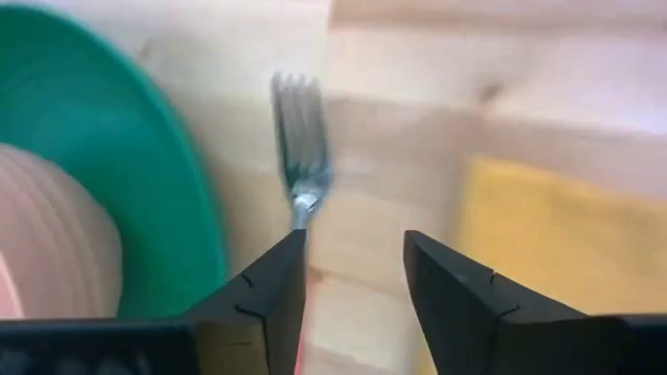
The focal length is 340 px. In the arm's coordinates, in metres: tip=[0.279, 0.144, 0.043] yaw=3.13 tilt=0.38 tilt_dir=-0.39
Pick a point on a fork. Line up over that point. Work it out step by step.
Fork: at (295, 89)
Going straight down, the gripper lands at: (395, 203)
Offset right in the picture: about -0.051 m
Offset up in the picture: about 0.052 m
Picture right, in the arm's axes = (cos(yaw), sin(yaw)) = (cos(3.13), sin(3.13)) = (-1.000, 0.012)
Picture up, in the arm's axes = (-sin(yaw), cos(yaw)) = (-0.012, -1.000)
Move = offset right * picture right + offset up * picture up = -0.051 * (-1.000, 0.012) + 0.052 * (-0.012, -1.000) = (0.050, -0.053) m
New position = tip + move = (0.279, 0.144) + (0.050, -0.053) = (0.329, 0.091) m
Distance to move = sqrt(0.050^2 + (-0.053)^2) = 0.073 m
Already lined up (within 0.02 m)? 0.073 >= 0.02, so no
